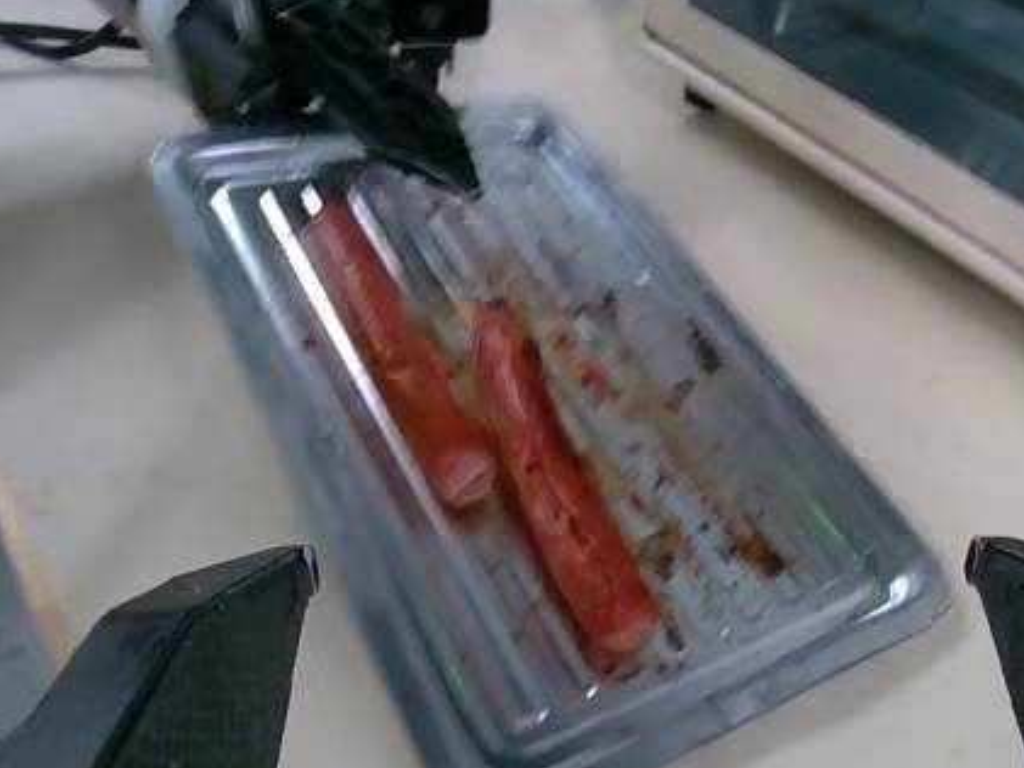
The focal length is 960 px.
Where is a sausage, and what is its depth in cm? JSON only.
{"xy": [451, 445], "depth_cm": 26.8}
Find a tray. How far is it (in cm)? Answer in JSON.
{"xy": [784, 569], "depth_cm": 26.7}
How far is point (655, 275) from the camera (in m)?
0.348
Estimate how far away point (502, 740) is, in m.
0.219
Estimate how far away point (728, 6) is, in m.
0.394
